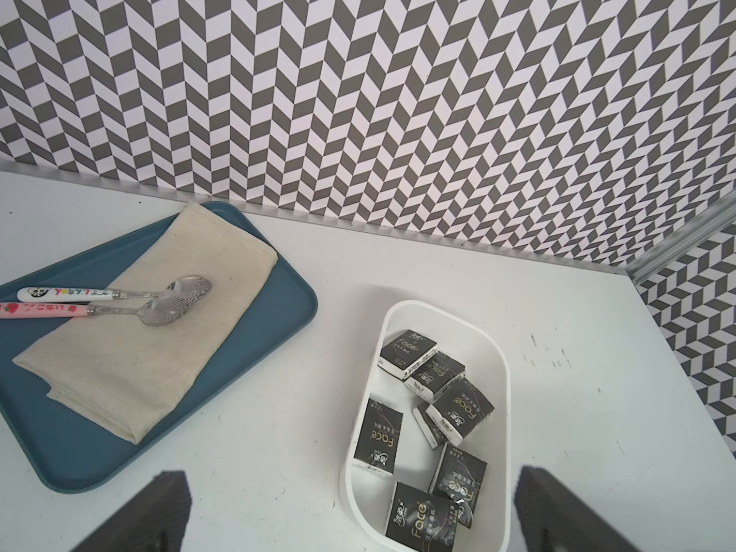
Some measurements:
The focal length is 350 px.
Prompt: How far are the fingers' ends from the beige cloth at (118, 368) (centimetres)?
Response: 33.7

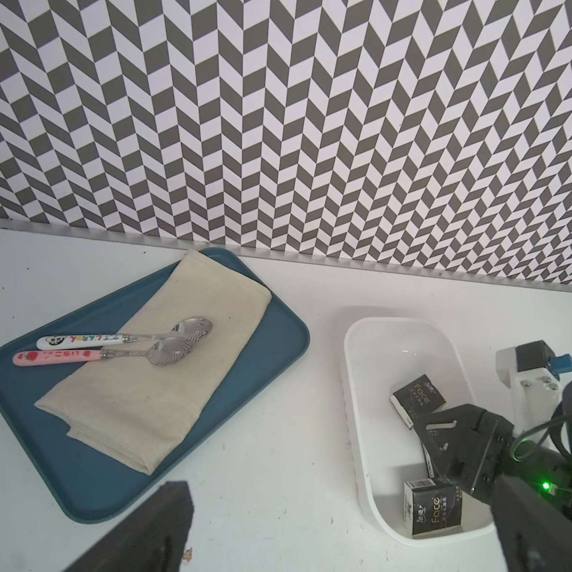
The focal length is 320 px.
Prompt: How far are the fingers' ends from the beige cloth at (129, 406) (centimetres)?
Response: 34.3

